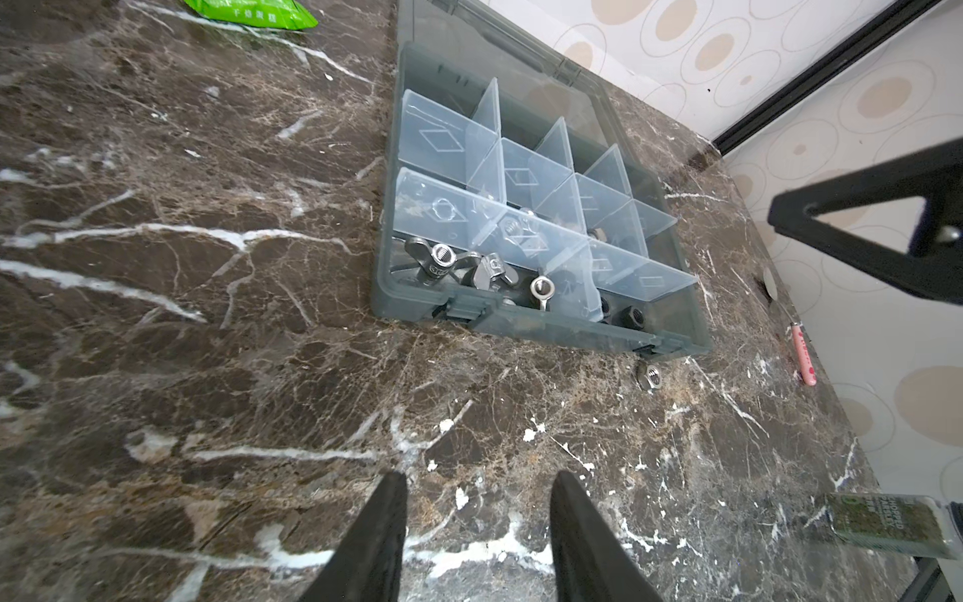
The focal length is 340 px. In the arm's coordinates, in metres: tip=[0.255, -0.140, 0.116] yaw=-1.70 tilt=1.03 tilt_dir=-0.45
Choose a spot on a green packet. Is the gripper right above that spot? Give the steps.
Green packet: pixel (296, 19)
Going straight down, the gripper lands at: (377, 495)
Gap right in the picture ≈ -0.106 m
Gap up in the picture ≈ 0.302 m
Picture right, in the arm's axes = (cos(yaw), sin(yaw)) = (cos(-1.70), sin(-1.70)) = (-0.129, -0.992)
Picture up, in the arm's axes = (-sin(yaw), cos(yaw)) = (0.992, -0.129)
Move = gap right × picture right + gap up × picture up = -0.106 × (-0.129, -0.992) + 0.302 × (0.992, -0.129) = (0.313, 0.066) m
Goal = tip + move = (0.255, -0.140) + (0.313, 0.066) = (0.568, -0.074) m
Distance to move = √(0.313² + 0.066²) = 0.320 m
Lined up (within 0.02 m)? 0.320 ≥ 0.02, so no
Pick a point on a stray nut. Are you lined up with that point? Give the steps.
Stray nut: pixel (647, 372)
Going straight down, the gripper lands at: (377, 495)
Gap right in the picture ≈ 0.230 m
Gap up in the picture ≈ 0.088 m
Picture right, in the arm's axes = (cos(yaw), sin(yaw)) = (cos(-1.70), sin(-1.70)) = (-0.129, -0.992)
Picture up, in the arm's axes = (-sin(yaw), cos(yaw)) = (0.992, -0.129)
Move = gap right × picture right + gap up × picture up = 0.230 × (-0.129, -0.992) + 0.088 × (0.992, -0.129) = (0.058, -0.240) m
Goal = tip + move = (0.255, -0.140) + (0.058, -0.240) = (0.313, -0.380) m
Distance to move = √(0.058² + (-0.240)²) = 0.247 m
Lined up (within 0.02 m)? 0.247 ≥ 0.02, so no
